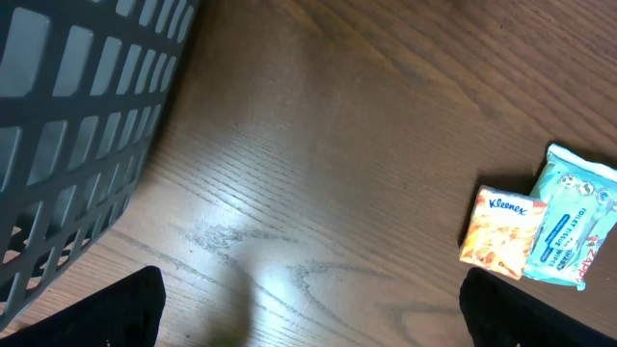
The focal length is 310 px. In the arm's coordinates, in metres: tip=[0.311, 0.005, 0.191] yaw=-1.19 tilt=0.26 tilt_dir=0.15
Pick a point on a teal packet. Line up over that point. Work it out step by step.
Teal packet: at (575, 187)
Going straight down, the gripper lands at: (296, 166)
Error right in the picture ≈ 0.253 m
Error up in the picture ≈ -0.013 m
Picture right, in the arm's axes = (cos(yaw), sin(yaw)) = (cos(-1.19), sin(-1.19)) = (0.372, -0.928)
Picture up, in the arm's axes = (-sin(yaw), cos(yaw)) = (0.928, 0.372)
Move = error right × picture right + error up × picture up = 0.253 × (0.372, -0.928) + (-0.013) × (0.928, 0.372) = (0.082, -0.240) m
Goal = tip + move = (0.311, 0.005) + (0.082, -0.240) = (0.393, -0.235) m
Length of the move = √(0.082² + (-0.240)²) = 0.254 m
Already lined up (within 0.02 m)? 0.254 ≥ 0.02, so no
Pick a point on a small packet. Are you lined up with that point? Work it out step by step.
Small packet: at (508, 213)
Going straight down, the gripper lands at: (296, 166)
Error right in the picture ≈ 0.191 m
Error up in the picture ≈ -0.037 m
Picture right, in the arm's axes = (cos(yaw), sin(yaw)) = (cos(-1.19), sin(-1.19)) = (0.372, -0.928)
Picture up, in the arm's axes = (-sin(yaw), cos(yaw)) = (0.928, 0.372)
Move = error right × picture right + error up × picture up = 0.191 × (0.372, -0.928) + (-0.037) × (0.928, 0.372) = (0.037, -0.191) m
Goal = tip + move = (0.311, 0.005) + (0.037, -0.191) = (0.348, -0.186) m
Length of the move = √(0.037² + (-0.191)²) = 0.195 m
Lined up (within 0.02 m)? 0.195 ≥ 0.02, so no
